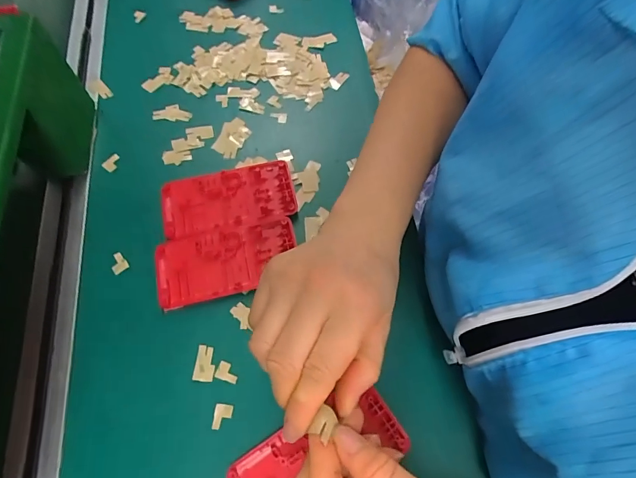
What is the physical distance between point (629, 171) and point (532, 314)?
2.99 inches

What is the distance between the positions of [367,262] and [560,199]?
103 mm

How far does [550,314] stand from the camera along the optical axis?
185 millimetres

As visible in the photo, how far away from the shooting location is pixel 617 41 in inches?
7.64

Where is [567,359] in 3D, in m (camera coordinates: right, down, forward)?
(0.117, 0.057, 0.189)

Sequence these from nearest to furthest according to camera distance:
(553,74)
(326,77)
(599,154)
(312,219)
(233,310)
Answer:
(599,154) → (553,74) → (233,310) → (312,219) → (326,77)

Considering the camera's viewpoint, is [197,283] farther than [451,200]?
Yes

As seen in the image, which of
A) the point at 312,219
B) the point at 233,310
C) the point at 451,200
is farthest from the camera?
the point at 312,219

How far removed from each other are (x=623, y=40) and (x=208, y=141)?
343 millimetres

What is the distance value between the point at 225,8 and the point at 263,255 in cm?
34.2

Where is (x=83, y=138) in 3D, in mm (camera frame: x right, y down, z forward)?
(-229, -97, 393)

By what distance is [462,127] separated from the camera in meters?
0.272

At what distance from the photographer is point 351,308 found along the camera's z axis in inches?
7.78

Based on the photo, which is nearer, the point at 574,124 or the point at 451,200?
the point at 574,124

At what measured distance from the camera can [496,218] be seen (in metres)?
0.237

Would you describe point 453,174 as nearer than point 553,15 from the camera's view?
No

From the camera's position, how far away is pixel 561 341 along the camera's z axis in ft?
0.608

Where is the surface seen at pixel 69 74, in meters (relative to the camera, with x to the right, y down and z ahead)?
(-0.237, -0.156, 0.386)

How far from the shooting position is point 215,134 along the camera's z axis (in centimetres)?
42.6

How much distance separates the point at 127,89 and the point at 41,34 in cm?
11.4

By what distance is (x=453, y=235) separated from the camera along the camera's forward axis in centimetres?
26.8

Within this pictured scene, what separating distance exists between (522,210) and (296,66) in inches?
12.95

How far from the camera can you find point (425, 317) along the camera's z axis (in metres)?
0.326
